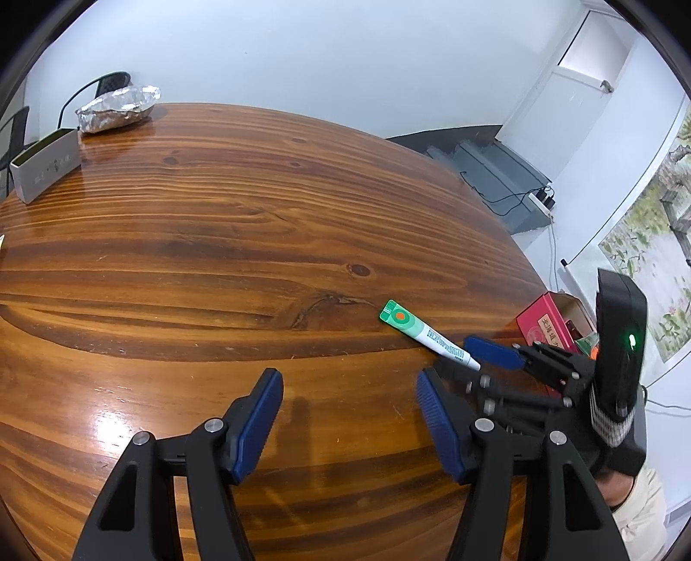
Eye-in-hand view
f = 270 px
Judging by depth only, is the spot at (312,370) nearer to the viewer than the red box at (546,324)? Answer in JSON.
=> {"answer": true}
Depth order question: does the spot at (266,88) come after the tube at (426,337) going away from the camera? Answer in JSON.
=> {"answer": true}
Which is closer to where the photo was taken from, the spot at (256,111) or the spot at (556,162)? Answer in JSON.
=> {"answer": "spot at (256,111)"}
